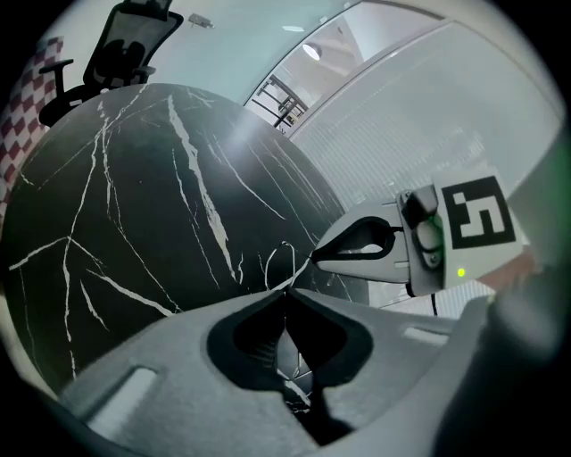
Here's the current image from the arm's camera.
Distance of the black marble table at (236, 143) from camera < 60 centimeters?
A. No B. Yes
B
